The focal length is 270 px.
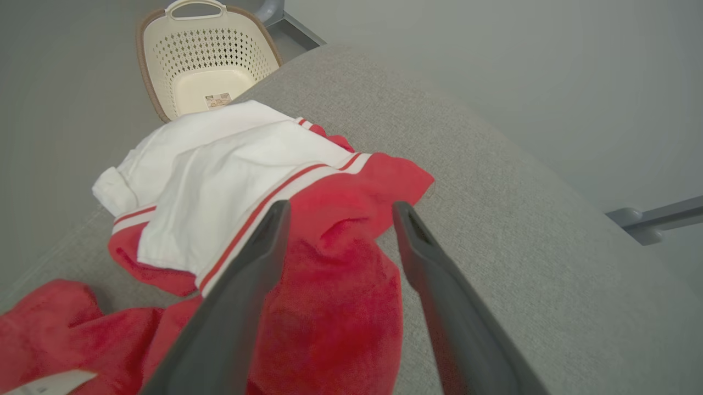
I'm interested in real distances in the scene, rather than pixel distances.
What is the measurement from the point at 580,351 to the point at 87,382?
329 mm

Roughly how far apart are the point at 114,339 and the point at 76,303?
34 mm

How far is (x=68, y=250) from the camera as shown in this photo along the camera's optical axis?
170 millimetres

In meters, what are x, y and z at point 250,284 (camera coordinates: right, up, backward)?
(-0.026, -0.025, -0.069)

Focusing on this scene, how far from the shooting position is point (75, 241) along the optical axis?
0.174 metres

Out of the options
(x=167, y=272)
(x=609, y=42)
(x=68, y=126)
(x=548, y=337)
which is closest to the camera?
(x=167, y=272)

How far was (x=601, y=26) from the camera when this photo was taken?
39.1cm

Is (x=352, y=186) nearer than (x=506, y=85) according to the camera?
Yes

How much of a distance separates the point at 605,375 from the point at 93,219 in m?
0.414

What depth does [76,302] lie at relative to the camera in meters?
0.141

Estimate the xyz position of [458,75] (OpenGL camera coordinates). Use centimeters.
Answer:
(23.0, 24.5, -57.6)

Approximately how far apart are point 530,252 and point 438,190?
0.102 m

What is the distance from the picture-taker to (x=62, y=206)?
45.1 cm

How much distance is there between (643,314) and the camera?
24.8cm

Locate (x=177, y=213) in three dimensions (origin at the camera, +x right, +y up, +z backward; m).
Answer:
(-0.103, -0.015, -0.157)

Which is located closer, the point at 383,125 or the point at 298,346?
the point at 298,346

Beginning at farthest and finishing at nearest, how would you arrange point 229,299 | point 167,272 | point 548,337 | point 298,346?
1. point 548,337
2. point 167,272
3. point 298,346
4. point 229,299

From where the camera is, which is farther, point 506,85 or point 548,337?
point 506,85

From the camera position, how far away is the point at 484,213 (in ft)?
0.827

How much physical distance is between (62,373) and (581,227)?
0.422m

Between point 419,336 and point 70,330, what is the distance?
20.6 cm

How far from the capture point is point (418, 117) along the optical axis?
296 mm

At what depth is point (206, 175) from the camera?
160mm
